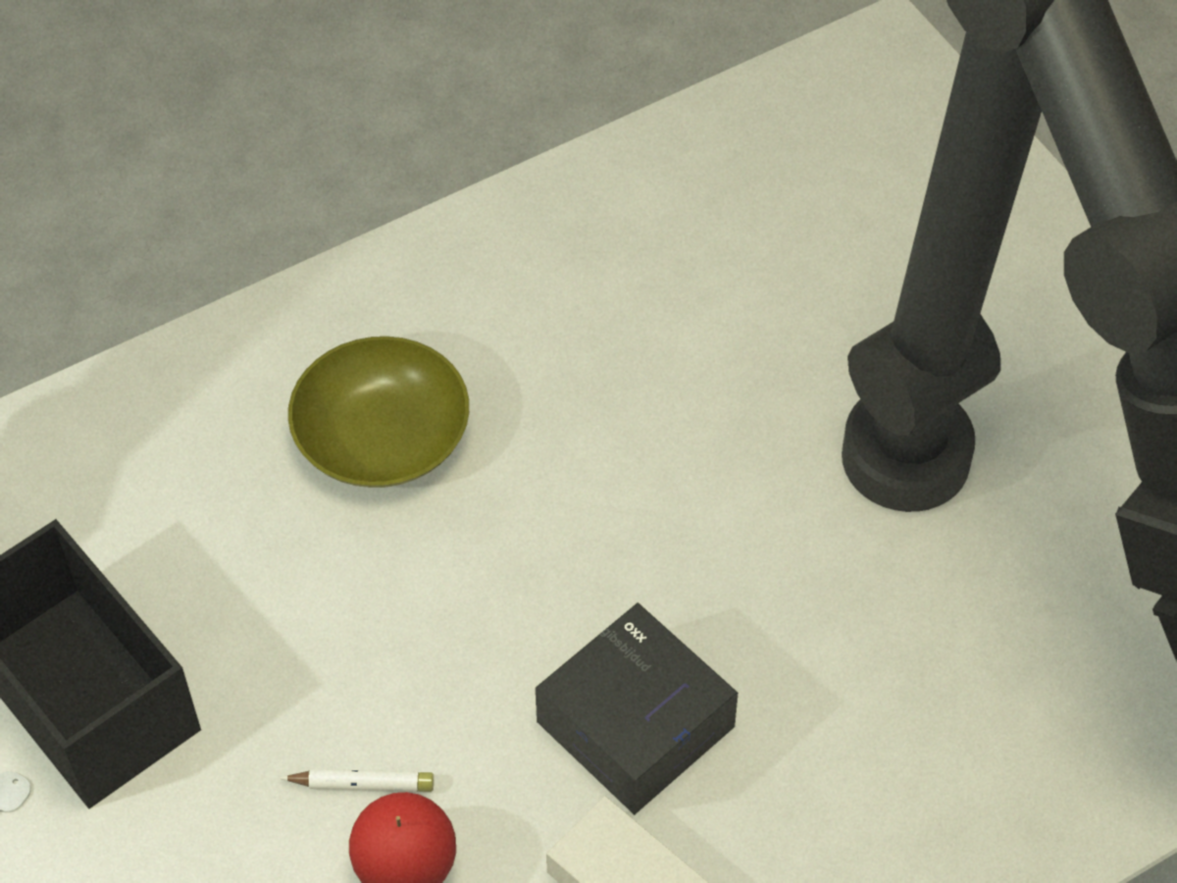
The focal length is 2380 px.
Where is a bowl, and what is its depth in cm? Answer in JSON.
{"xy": [379, 411], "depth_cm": 166.8}
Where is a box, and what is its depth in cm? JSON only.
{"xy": [636, 707], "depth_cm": 148.7}
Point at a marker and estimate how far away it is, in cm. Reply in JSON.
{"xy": [364, 780], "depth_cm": 150.0}
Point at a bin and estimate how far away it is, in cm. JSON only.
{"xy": [85, 668], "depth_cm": 155.6}
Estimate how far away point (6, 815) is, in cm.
150.1
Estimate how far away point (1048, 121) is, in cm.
122.3
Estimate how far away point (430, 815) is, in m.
1.439
